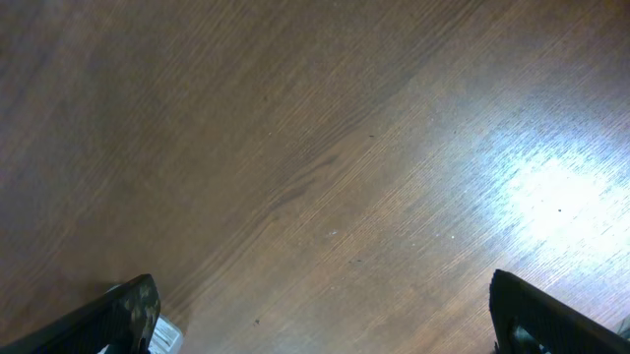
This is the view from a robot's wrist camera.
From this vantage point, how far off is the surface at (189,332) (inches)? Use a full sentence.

The surface at (189,332) lies at roughly 16.2 in from the camera.

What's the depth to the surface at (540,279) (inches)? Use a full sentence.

From the lens, the surface at (540,279) is about 14.5 in away.

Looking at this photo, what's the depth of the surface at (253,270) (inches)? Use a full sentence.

From where the picture was taken, the surface at (253,270) is about 15.3 in away.

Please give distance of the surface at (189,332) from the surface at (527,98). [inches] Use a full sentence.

Going straight from the surface at (189,332) to the surface at (527,98) covers 19.0 in.

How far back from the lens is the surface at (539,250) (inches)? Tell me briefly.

The camera depth at the surface at (539,250) is 14.2 in.

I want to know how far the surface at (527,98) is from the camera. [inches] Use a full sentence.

Looking through the camera, the surface at (527,98) is about 12.8 in away.

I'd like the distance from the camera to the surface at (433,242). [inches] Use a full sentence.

Relative to the camera, the surface at (433,242) sits at a depth of 14.4 in.

